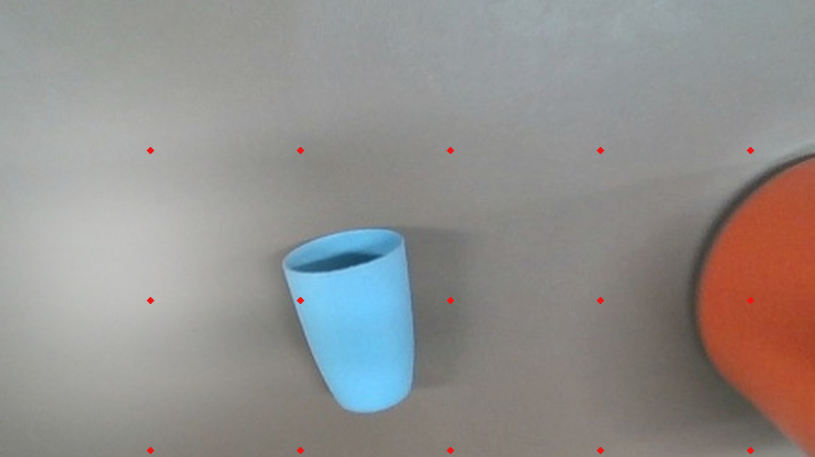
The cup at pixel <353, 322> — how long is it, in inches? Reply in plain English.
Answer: At full length, the cup at pixel <353, 322> measures close to 4.8 inches.
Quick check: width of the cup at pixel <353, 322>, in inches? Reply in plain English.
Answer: The breadth of the cup at pixel <353, 322> is about 2.9 inches.
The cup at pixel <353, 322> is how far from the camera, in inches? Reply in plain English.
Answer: The cup at pixel <353, 322> is at a depth of 17.3 inches.
